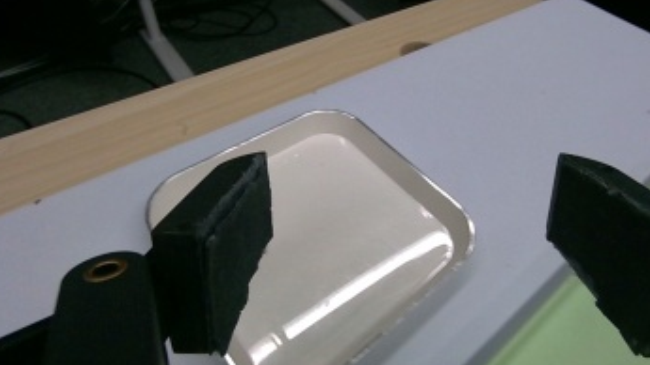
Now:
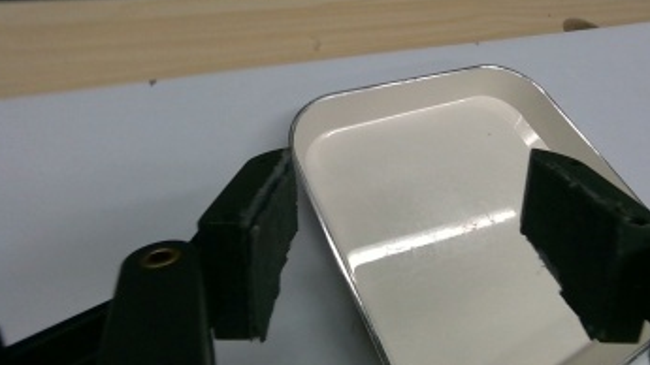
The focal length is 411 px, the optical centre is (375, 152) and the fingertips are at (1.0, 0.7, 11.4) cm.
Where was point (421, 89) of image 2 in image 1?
[255, 147]
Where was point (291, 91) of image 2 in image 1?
[152, 178]
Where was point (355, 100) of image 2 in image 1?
[198, 173]
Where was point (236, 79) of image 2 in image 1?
[108, 180]
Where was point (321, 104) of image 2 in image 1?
[170, 184]
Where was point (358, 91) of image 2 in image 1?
[201, 163]
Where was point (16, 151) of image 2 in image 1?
out of view
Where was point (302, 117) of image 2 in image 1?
[154, 200]
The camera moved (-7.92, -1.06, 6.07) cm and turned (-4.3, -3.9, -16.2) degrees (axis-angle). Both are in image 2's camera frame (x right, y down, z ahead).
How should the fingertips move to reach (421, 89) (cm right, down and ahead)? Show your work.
Match in image 1: (255, 147)
Lens distortion: small
With the camera's turn undone = (255, 147) rotated by (4.3, 3.9, 16.2) degrees = (294, 88)
Shift in x = 294 - 421 = -127 px
Pixels from centre = 294 - 375 = -81 px
Depth = (focal length * move right - pixels from centre * move ahead) / shift = (411 * (-7.92) - (-81) * 6.07) / (-127) = (-3255.12 - (-491.67)) / (-127) = -2763.45 / (-127) = 21.8 cm
Right of the camera = (x - centre x) * depth / focal length = (421 - 375) * 21.8 / 411 = 2.4 cm
Down from the camera = (y - centre y) * depth / focal length = (89 - 152) * 21.8 / 411 = -3.3 cm
From the fingertips = (right, down, depth) - fingertips = (2.4, -3.3, 21.8) - (1.0, 0.7, 11.4) = (1.4, -4.0, 10.4) cm
Between the fingers? no
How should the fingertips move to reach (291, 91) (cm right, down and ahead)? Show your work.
Match in image 1: (152, 178)
Lens distortion: small
With the camera's turn undone = (152, 178) rotated by (4.3, 3.9, 16.2) degrees = (192, 90)
Shift in x = 192 - 291 = -99 px
Pixels from centre = 192 - 375 = -183 px
Depth = (focal length * move right - pixels from centre * move ahead) / shift = (411 * (-7.92) - (-183) * 6.07) / (-99) = (-3255.12 - (-1110.81)) / (-99) = -2144.31 / (-99) = 21.7 cm
Right of the camera = (x - centre x) * depth / focal length = (291 - 375) * 21.7 / 411 = -4.4 cm
Down from the camera = (y - centre y) * depth / focal length = (91 - 152) * 21.7 / 411 = -3.2 cm
From the fingertips = (right, down, depth) - fingertips = (-4.4, -3.2, 21.7) - (1.0, 0.7, 11.4) = (-5.4, -3.9, 10.3) cm
Between the fingers? no
